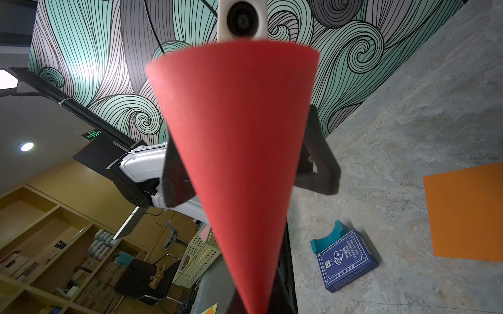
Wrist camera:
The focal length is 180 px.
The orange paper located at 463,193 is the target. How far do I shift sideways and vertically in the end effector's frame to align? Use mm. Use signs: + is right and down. 274, 59
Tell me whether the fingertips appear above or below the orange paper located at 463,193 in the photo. below
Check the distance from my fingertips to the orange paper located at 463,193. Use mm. 308
